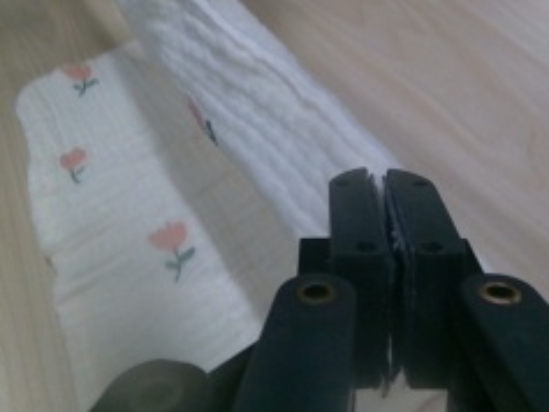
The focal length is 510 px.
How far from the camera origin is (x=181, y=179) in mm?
254

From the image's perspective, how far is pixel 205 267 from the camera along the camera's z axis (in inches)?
8.74

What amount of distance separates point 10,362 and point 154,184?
95mm

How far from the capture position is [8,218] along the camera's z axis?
267mm

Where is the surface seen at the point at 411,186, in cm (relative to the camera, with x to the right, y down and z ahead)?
(2.7, -0.4, 9.7)

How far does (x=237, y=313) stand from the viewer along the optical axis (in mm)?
206

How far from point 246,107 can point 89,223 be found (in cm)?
12.3

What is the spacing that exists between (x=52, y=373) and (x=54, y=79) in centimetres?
19.1

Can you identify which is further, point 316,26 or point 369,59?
point 316,26

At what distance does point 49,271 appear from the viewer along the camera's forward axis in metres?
0.241

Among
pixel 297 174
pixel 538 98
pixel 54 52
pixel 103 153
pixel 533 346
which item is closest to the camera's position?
pixel 533 346

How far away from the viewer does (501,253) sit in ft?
0.630

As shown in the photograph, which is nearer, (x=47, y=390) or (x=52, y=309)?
(x=47, y=390)

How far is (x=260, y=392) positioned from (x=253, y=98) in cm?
12.4

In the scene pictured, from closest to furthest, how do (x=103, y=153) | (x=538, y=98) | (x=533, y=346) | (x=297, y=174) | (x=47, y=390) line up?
1. (x=533, y=346)
2. (x=297, y=174)
3. (x=47, y=390)
4. (x=538, y=98)
5. (x=103, y=153)

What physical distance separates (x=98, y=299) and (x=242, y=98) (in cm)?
11.4

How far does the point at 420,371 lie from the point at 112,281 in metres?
0.178

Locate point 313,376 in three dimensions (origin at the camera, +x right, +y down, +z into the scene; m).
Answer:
(0.004, 0.018, 0.055)

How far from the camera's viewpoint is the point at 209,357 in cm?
19.9

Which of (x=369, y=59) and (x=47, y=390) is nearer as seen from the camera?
(x=47, y=390)

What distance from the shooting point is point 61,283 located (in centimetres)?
23.5

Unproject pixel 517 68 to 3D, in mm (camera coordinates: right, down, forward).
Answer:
(125, -71, 243)

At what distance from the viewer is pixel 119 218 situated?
24.8 cm
